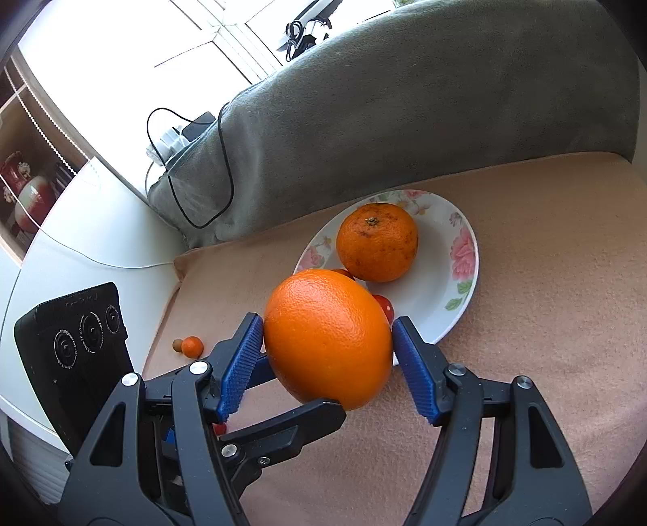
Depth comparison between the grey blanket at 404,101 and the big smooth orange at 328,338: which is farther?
The grey blanket
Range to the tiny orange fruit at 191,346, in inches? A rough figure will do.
About 13 inches
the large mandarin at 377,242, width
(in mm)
About 70 millimeters
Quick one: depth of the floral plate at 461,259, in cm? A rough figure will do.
About 17 centimeters
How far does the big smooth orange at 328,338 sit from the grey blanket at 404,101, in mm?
About 200 millimeters
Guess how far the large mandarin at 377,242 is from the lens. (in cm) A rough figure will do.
About 19 centimeters
